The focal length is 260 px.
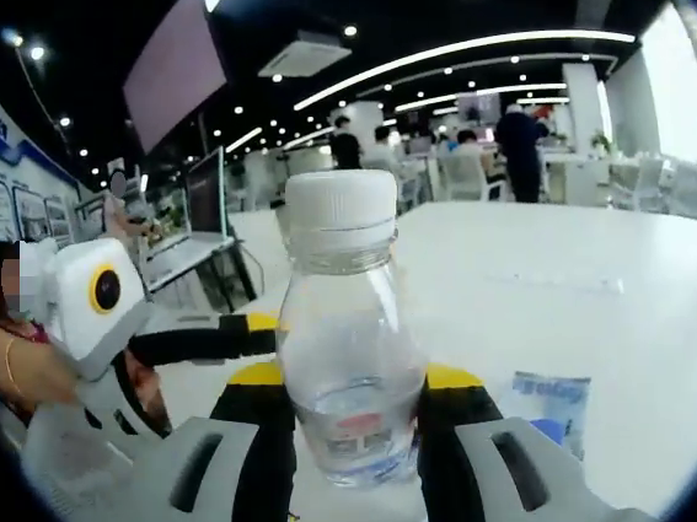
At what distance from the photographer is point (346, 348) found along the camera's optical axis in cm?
7.1

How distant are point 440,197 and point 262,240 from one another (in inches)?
103.38

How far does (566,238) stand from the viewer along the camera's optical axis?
504 mm

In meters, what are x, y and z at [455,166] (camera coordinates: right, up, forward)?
(1.048, 0.923, 2.288)

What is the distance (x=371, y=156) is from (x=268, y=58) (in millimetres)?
1838

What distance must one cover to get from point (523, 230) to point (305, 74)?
142.44 inches

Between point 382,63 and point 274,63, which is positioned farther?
point 382,63

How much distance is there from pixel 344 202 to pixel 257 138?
5579 millimetres

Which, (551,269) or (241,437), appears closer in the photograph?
(241,437)

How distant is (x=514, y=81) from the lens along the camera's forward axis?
391.3 centimetres

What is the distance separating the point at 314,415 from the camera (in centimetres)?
7.2

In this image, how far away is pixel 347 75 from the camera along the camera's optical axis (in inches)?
148.92

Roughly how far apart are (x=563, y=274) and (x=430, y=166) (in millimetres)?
3356

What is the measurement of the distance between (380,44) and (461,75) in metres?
2.620

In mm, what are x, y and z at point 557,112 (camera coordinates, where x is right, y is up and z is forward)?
(4520, 3165, 3563)

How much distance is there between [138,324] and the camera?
129 mm

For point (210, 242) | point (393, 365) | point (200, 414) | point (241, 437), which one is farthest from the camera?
point (210, 242)

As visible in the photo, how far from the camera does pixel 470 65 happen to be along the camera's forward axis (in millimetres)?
3535

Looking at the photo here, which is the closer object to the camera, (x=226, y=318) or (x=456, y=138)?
(x=226, y=318)

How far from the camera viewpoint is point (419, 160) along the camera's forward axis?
10.909 ft

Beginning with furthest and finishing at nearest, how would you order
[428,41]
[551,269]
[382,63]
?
[382,63]
[428,41]
[551,269]

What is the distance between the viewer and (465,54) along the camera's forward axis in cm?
323.6

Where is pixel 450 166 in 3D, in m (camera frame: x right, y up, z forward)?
(1.018, 0.941, 2.344)
